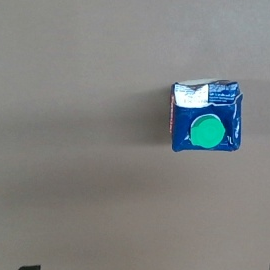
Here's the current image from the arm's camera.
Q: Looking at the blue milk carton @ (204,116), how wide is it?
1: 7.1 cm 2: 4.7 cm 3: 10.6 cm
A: 1
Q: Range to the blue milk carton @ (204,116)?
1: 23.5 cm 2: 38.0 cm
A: 2
